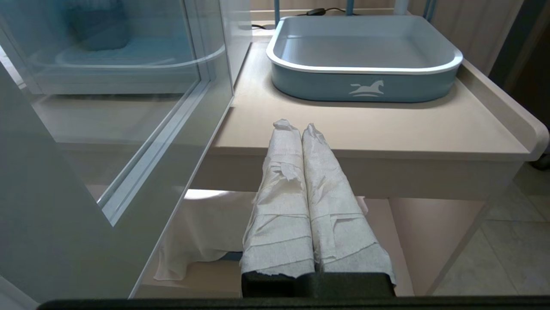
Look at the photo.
How far off is pixel (x=407, y=165) from whoever took this picture?
15.8 inches

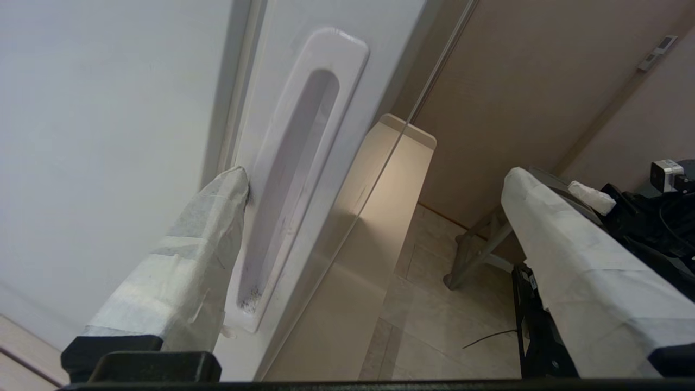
How far off is pixel (x=325, y=302) from whoever took this picture?
16.7 inches

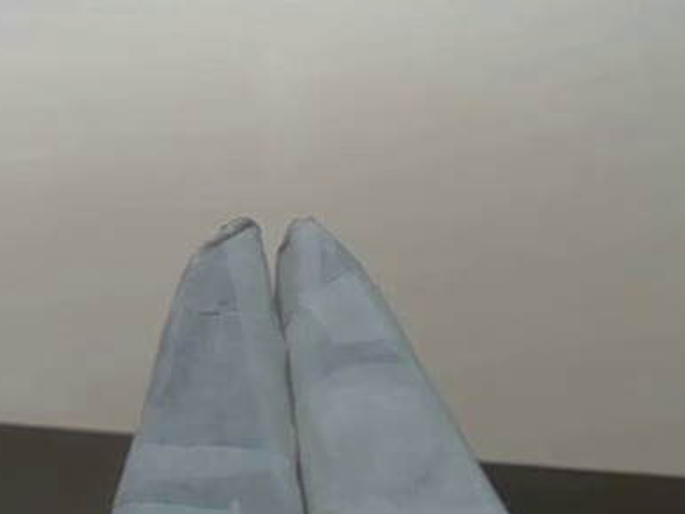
How far off is pixel (x=544, y=468) from whoever took this picture?
12.8 inches

